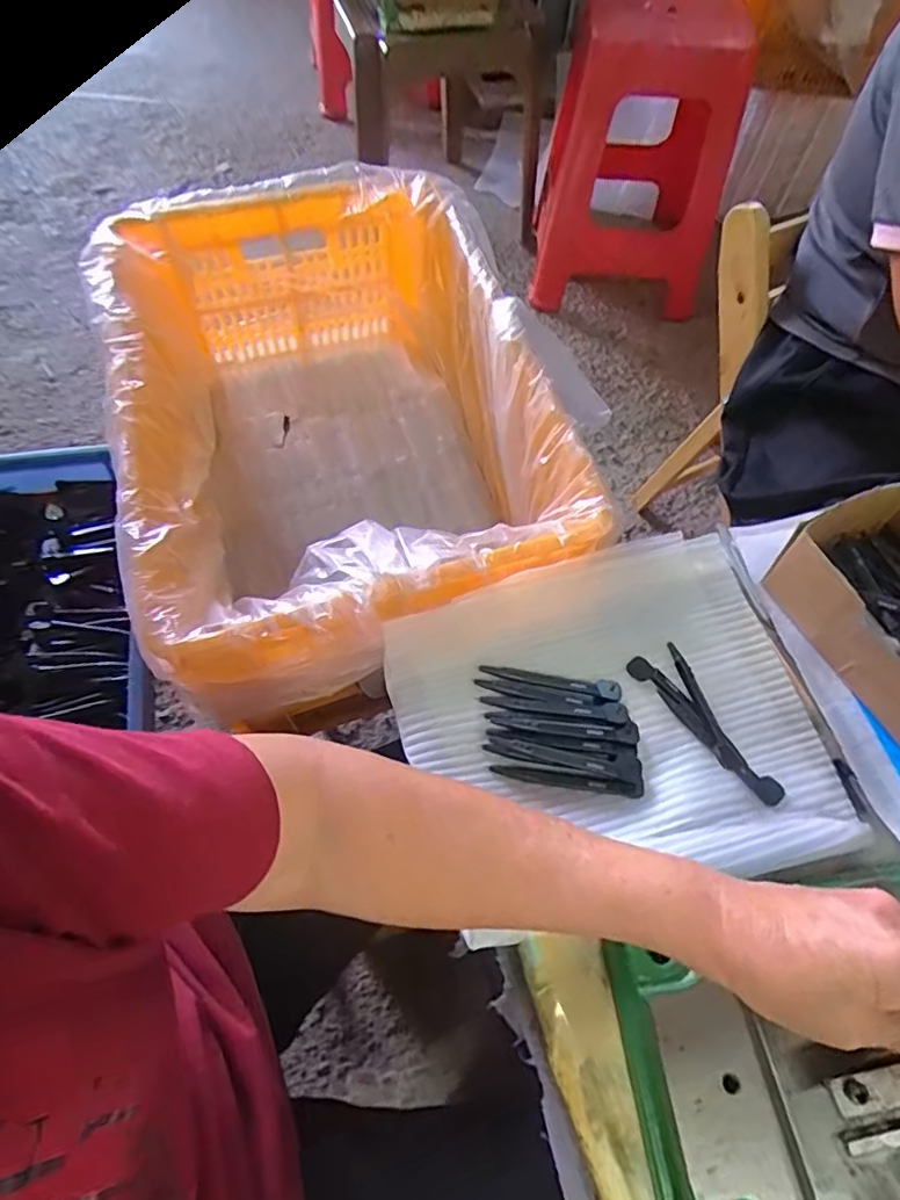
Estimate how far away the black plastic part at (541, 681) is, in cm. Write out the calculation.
Edges: (480, 672), (622, 692)
Physical span ~ 10.2 cm
Apparent span = sqrt((622 - 480)**2 + (692 - 672)**2) = 143 px
Focal length ~ 650 px
Distance = focal length * physical span / apparent span = 650 * 10.2 / 143 = 46.4 cm
